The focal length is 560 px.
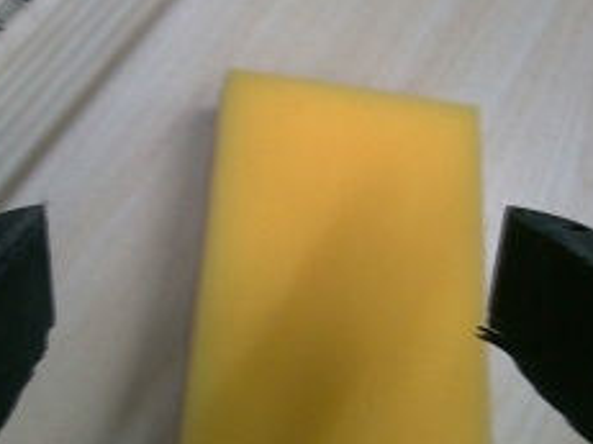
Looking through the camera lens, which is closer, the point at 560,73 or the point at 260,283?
the point at 260,283

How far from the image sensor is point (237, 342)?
129 mm

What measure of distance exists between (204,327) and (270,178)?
0.040 meters

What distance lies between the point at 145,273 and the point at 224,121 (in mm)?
49

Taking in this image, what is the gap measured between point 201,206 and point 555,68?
13.4 cm

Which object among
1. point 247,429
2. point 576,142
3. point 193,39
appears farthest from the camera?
point 576,142

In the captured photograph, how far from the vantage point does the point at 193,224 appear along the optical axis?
0.161 metres

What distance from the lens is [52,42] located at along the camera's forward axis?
0.534 ft

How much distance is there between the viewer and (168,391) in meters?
0.149

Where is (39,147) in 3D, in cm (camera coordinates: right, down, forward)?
(-7.5, -2.2, 15.5)

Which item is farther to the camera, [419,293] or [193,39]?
[193,39]

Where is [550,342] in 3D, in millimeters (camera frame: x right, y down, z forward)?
(38, 18, 90)

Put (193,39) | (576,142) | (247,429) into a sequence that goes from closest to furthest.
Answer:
1. (247,429)
2. (193,39)
3. (576,142)

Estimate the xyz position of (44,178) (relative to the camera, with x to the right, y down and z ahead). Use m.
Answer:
(-0.073, -0.013, 0.153)

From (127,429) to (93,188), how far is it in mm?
67

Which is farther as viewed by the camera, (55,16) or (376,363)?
(55,16)

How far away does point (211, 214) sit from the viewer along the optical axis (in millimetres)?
135

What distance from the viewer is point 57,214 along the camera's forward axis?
0.152 m

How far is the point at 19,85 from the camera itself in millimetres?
157

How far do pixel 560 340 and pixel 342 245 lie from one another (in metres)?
0.060

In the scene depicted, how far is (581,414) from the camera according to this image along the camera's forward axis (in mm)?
84

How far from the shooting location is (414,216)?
0.146 metres

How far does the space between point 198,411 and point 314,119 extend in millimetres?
77
